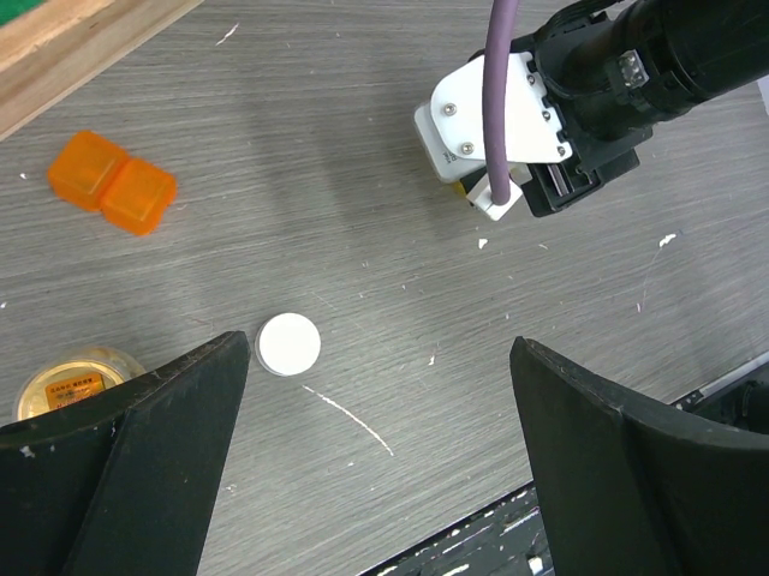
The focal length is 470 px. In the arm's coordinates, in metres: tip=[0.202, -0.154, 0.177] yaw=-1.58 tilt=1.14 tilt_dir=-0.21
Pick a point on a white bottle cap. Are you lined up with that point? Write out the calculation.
White bottle cap: pixel (286, 345)
Going straight down, the gripper lands at: (275, 366)
Error right in the image ≈ 0.006 m
Error up in the image ≈ 0.013 m
Image right, in the arm's axes = (cos(yaw), sin(yaw)) = (cos(-1.58), sin(-1.58)) = (-0.009, -1.000)
Image up, in the arm's axes = (-sin(yaw), cos(yaw)) = (1.000, -0.009)
Move = error right × image right + error up × image up = 0.006 × (-0.009, -1.000) + 0.013 × (1.000, -0.009) = (0.013, -0.006) m
Target = tip + move = (0.202, -0.154) + (0.013, -0.006) = (0.215, -0.160) m
Length of the move = √(0.013² + (-0.006)²) = 0.014 m
Lined up (within 0.02 m)? 0.014 < 0.02, so yes
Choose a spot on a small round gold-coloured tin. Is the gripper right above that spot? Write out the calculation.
Small round gold-coloured tin: pixel (91, 371)
Going straight down, the gripper lands at: (275, 366)
Error right in the image ≈ -0.089 m
Error up in the image ≈ -0.008 m
Image right, in the arm's axes = (cos(yaw), sin(yaw)) = (cos(-1.58), sin(-1.58)) = (-0.009, -1.000)
Image up, in the arm's axes = (-sin(yaw), cos(yaw)) = (1.000, -0.009)
Move = error right × image right + error up × image up = -0.089 × (-0.009, -1.000) + (-0.008) × (1.000, -0.009) = (-0.007, 0.089) m
Target = tip + move = (0.202, -0.154) + (-0.007, 0.089) = (0.195, -0.065) m
Length of the move = √((-0.007)² + 0.089²) = 0.089 m
Lined up (within 0.02 m)? 0.089 ≥ 0.02, so no
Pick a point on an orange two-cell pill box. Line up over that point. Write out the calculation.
Orange two-cell pill box: pixel (94, 174)
Going straight down, the gripper lands at: (275, 366)
Error right in the image ≈ -0.108 m
Error up in the image ≈ 0.099 m
Image right, in the arm's axes = (cos(yaw), sin(yaw)) = (cos(-1.58), sin(-1.58)) = (-0.009, -1.000)
Image up, in the arm's axes = (-sin(yaw), cos(yaw)) = (1.000, -0.009)
Move = error right × image right + error up × image up = -0.108 × (-0.009, -1.000) + 0.099 × (1.000, -0.009) = (0.100, 0.107) m
Target = tip + move = (0.202, -0.154) + (0.100, 0.107) = (0.302, -0.047) m
Length of the move = √(0.100² + 0.107²) = 0.146 m
Lined up already (within 0.02 m)? 0.146 ≥ 0.02, so no
